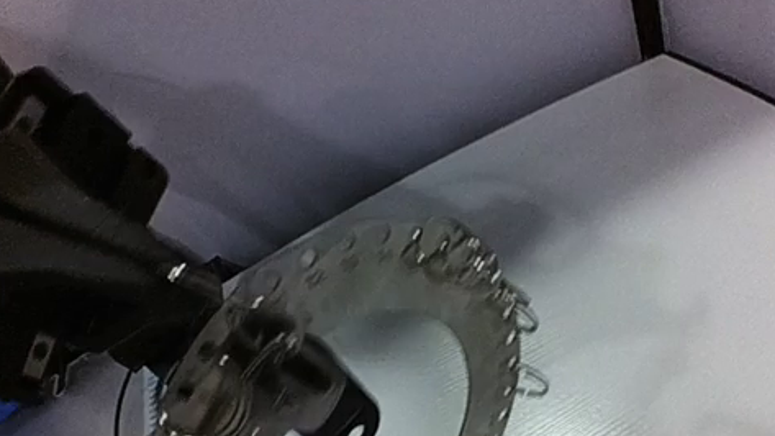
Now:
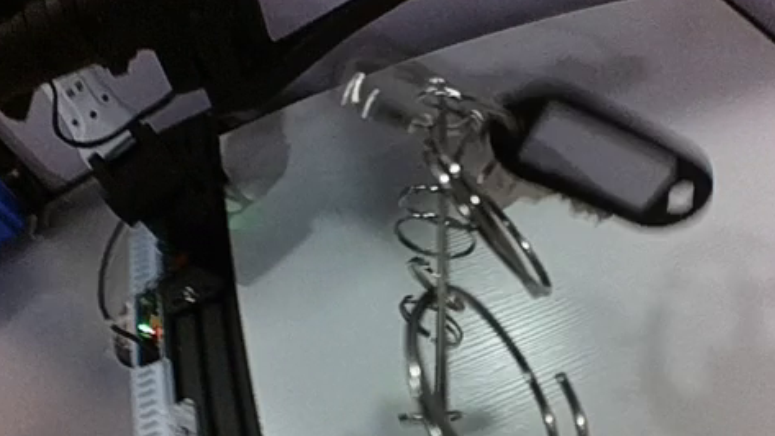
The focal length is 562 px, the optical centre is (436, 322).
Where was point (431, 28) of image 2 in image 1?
[413, 150]
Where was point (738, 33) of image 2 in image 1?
[708, 90]
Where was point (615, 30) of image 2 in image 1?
[588, 116]
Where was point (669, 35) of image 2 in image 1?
[641, 108]
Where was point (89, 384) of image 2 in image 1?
out of view
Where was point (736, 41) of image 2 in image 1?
[708, 98]
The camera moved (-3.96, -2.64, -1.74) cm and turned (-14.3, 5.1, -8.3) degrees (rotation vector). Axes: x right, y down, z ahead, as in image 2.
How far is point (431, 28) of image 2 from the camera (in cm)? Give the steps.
Match in image 1: (413, 150)
Lens distortion: too large to triangulate
Depth by eye ~ 66.1 cm
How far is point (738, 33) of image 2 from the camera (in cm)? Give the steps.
Match in image 1: (708, 90)
Lens distortion: too large to triangulate
Depth by eye ~ 58.1 cm
